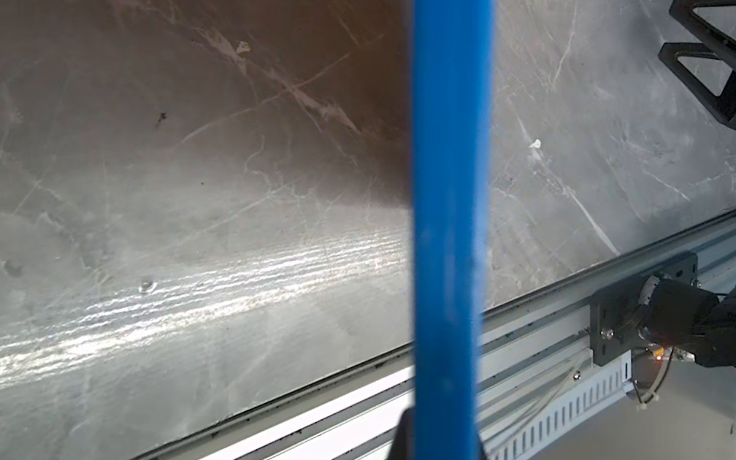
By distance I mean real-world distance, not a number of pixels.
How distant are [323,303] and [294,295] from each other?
21mm

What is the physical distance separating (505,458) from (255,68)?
1.193ft

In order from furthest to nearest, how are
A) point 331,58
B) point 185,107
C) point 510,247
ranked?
point 510,247, point 331,58, point 185,107

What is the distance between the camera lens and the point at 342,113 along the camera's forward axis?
1.001 feet

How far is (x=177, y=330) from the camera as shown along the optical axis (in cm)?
28.9

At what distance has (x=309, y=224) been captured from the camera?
0.31 metres

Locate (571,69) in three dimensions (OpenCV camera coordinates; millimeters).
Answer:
(178, -131, 395)

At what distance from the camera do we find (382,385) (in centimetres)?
36.4

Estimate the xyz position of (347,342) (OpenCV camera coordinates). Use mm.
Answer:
(-11, 66, 341)

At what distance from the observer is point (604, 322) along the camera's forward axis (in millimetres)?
472

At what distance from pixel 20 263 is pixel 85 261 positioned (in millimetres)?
24

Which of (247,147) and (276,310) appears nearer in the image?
(247,147)

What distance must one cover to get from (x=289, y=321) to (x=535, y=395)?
25.4 cm

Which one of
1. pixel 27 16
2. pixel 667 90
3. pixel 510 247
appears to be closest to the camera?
pixel 27 16

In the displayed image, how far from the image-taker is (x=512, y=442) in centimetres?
44.3

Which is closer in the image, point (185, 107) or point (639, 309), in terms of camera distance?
point (185, 107)

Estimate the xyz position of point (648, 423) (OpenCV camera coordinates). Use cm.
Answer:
(32.7, 20.9, 56.4)

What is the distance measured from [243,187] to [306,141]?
1.70 inches

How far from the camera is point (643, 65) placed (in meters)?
0.44

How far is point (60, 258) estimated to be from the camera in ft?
0.84

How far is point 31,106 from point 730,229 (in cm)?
72.0

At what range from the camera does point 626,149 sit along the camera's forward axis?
0.45 m

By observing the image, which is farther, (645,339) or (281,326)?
(645,339)
